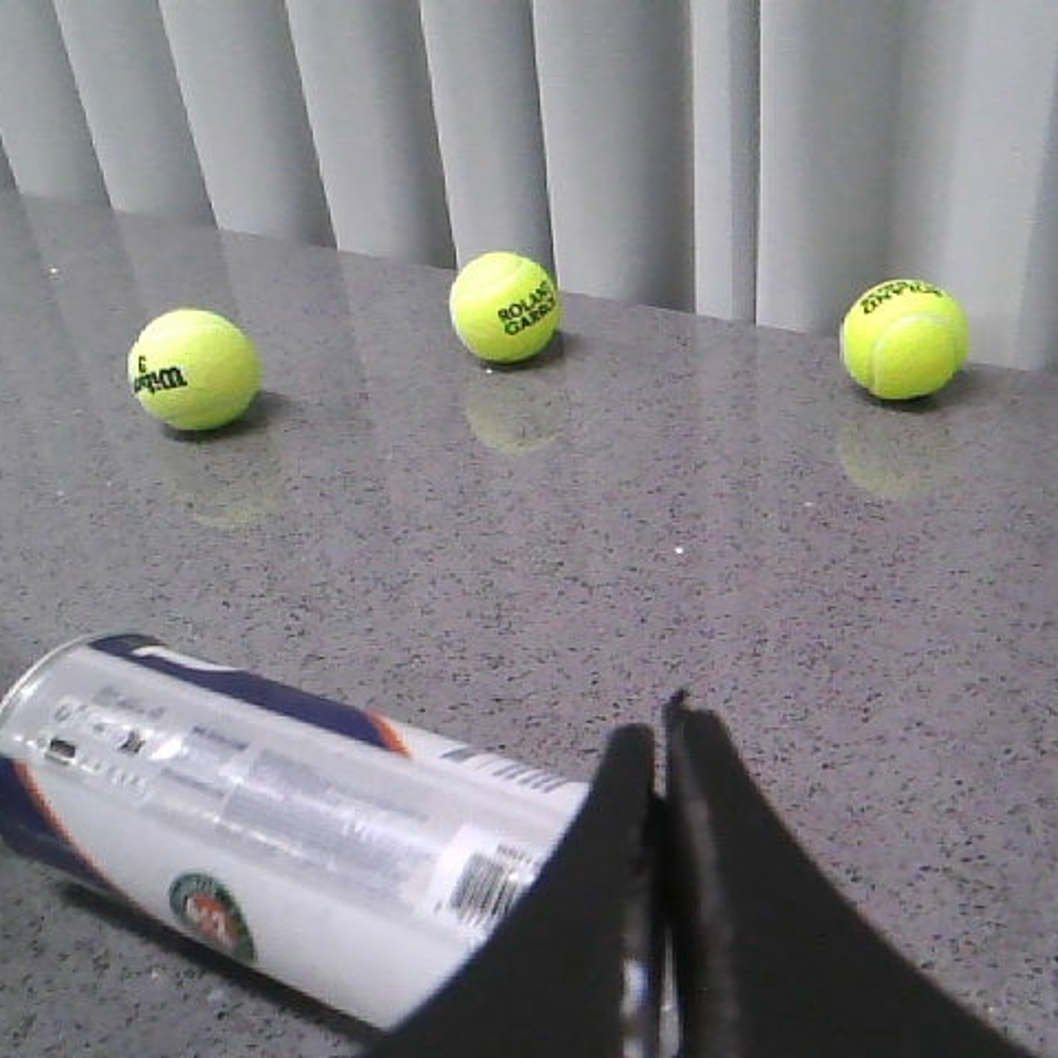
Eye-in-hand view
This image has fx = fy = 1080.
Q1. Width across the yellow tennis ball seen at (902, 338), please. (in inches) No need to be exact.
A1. Approx. 3 in.

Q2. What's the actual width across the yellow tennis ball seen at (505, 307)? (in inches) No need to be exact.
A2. Approx. 3 in.

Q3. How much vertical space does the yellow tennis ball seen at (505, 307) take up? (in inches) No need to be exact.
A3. Approx. 2 in.

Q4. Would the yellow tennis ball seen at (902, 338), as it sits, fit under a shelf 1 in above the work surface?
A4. No.

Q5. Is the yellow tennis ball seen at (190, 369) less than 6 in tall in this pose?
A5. Yes.

